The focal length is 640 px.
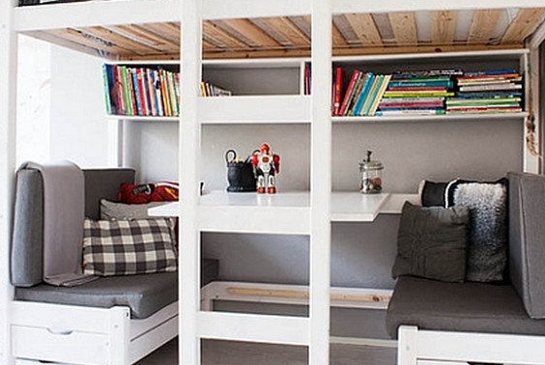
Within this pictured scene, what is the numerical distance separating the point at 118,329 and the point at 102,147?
5.04 feet

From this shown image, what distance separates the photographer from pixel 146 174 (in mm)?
3632

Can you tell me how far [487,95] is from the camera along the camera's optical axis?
286 centimetres

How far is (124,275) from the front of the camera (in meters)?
2.76

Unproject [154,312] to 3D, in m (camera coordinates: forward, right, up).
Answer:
(2.53, -0.47, -0.51)

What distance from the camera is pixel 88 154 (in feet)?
12.2

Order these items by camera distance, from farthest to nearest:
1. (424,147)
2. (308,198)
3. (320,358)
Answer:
(424,147), (308,198), (320,358)

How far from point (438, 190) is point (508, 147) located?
44 centimetres

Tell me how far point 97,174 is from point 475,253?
183 cm

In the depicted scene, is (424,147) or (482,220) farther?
(424,147)

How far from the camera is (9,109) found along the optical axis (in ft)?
8.16

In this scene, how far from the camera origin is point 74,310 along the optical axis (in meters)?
2.46

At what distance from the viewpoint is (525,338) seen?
2.10 m

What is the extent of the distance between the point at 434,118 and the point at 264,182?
2.89 ft

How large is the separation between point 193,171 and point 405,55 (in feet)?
4.40

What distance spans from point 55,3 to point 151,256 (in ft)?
3.75

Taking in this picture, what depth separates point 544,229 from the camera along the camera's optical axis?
6.71 feet

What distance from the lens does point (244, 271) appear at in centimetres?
348

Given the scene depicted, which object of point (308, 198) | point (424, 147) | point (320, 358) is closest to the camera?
point (320, 358)

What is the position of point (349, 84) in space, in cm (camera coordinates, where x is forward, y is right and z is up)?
(308, 37, 48)

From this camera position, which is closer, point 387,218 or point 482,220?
point 482,220

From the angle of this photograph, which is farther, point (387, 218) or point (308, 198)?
point (387, 218)

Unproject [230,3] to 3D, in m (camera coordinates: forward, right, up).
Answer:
(2.21, -0.15, 0.63)
